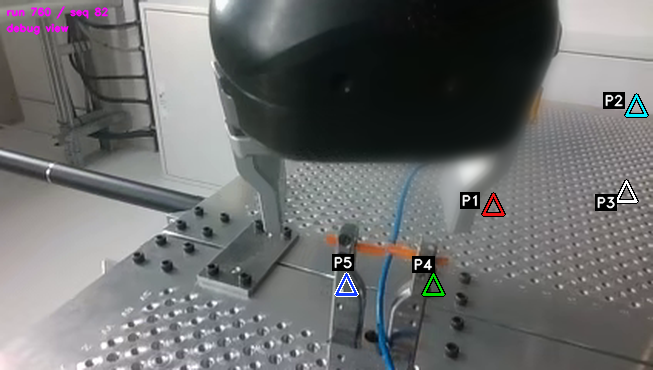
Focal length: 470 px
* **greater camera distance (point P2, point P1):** point P2
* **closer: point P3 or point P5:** point P5
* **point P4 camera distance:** 40.3 cm
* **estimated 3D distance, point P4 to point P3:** 34.3 cm
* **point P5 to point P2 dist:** 137.5 cm
